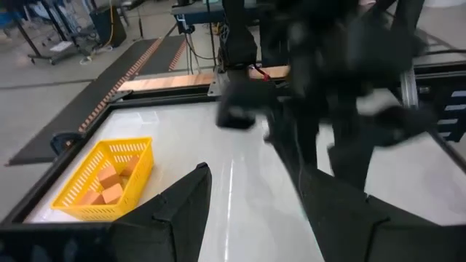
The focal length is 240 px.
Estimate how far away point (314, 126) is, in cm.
21.1
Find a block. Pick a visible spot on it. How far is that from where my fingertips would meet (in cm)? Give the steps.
Where the fingertips would meet: at (257, 174), depth: about 11.0 cm
Block: at (112, 193), depth: about 38.3 cm
Forward = object depth - fingertip depth = 38.3 - 11.0 = 27.3 cm
Right of the fingertips: about -21.1 cm
Down from the fingertips: about 7.9 cm
Straight-line distance = sqrt(forward^2 + right^2 + down^2) = sqrt(27.3^2 + (-21.1)^2 + 7.9^2) = 35.4 cm
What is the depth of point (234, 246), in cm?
32.7
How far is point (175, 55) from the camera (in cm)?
331.2
